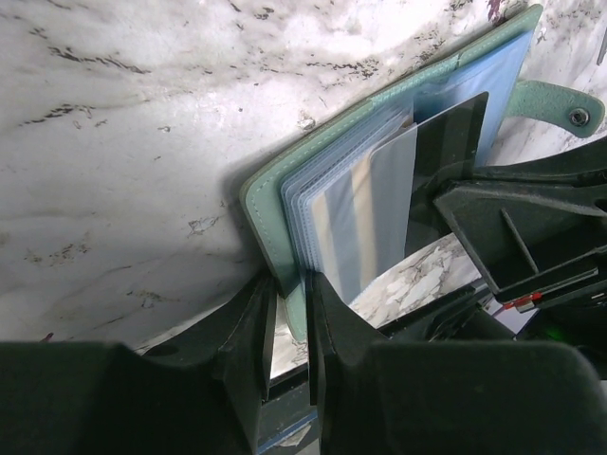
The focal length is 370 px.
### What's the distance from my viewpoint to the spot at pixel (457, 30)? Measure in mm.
Depth: 141mm.

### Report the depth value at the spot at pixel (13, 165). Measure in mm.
73mm.

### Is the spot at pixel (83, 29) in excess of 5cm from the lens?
yes

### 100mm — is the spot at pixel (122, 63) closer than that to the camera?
yes

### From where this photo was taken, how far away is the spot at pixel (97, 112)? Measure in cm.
The spot at pixel (97, 112) sits about 7.7cm away.

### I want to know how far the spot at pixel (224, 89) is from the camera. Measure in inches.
About 3.7in.

